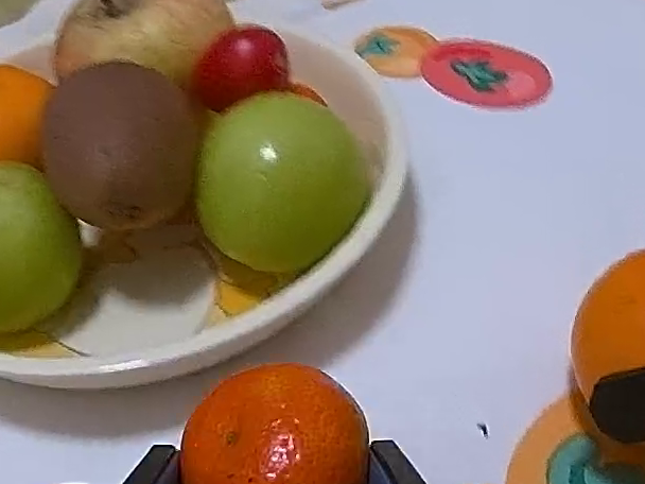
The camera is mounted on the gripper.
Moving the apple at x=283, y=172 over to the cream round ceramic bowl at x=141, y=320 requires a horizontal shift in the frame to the left.
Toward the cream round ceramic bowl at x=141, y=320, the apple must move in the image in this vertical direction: down.
